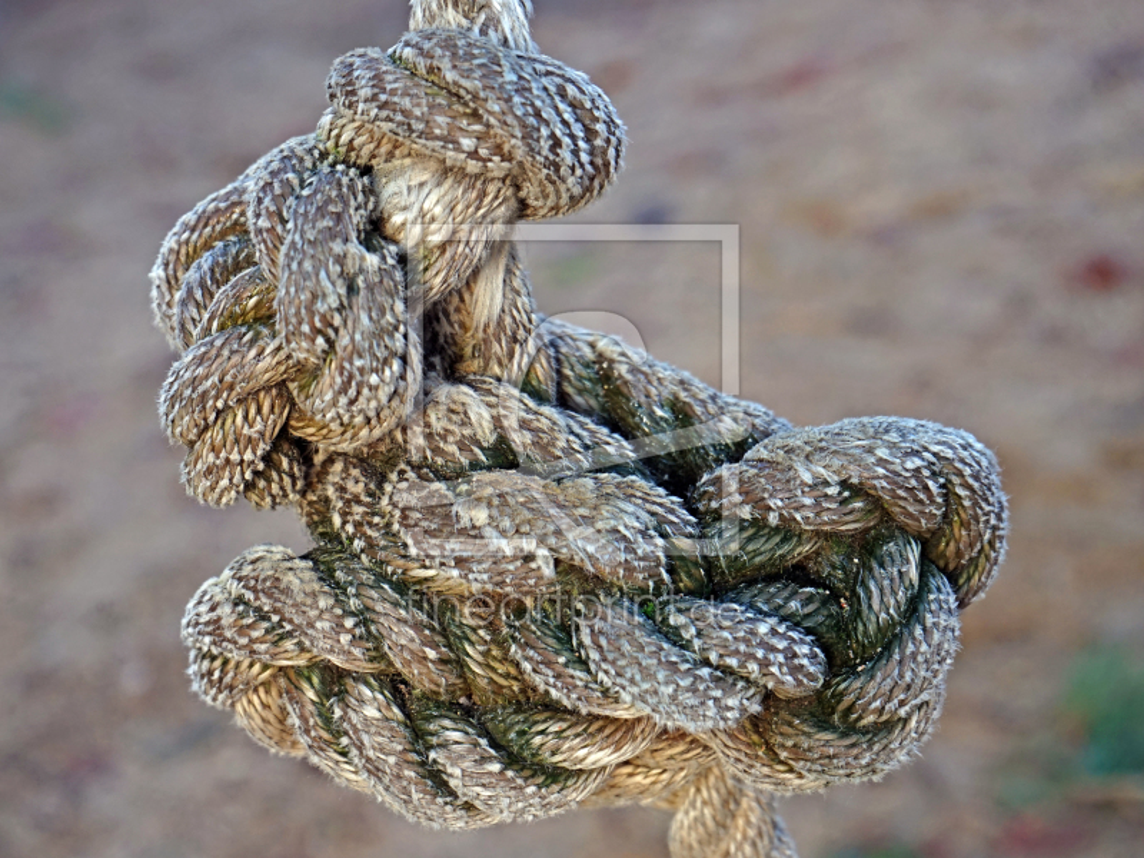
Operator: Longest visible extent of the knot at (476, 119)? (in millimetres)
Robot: ~60 mm
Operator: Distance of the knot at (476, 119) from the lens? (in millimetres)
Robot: ~274 mm
